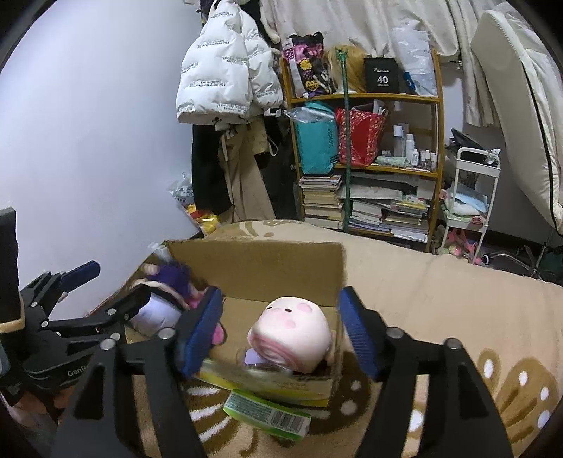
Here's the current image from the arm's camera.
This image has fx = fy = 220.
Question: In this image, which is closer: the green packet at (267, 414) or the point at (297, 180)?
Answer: green packet at (267, 414)

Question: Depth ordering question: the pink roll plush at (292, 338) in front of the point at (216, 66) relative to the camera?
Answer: Yes.

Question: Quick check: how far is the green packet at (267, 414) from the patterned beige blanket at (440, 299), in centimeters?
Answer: 28.8

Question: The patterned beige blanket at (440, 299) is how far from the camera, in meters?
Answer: 0.257

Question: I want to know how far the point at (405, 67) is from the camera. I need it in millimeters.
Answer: 584

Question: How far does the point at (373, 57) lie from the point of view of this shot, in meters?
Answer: 0.664

